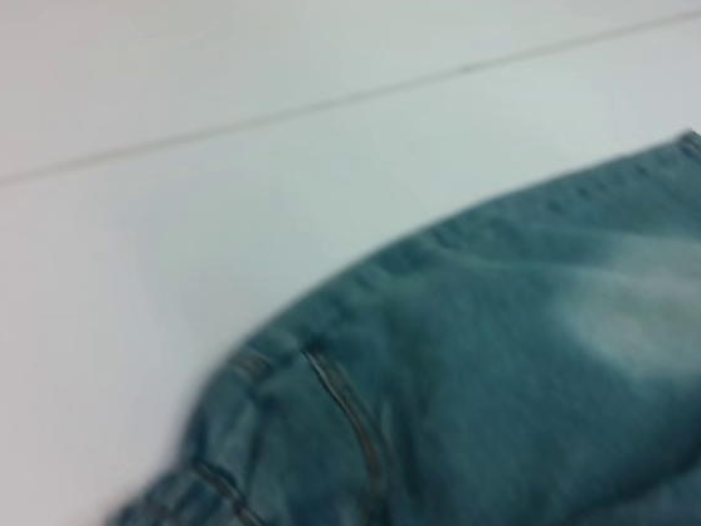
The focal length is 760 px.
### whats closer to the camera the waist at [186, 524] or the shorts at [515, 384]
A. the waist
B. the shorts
A

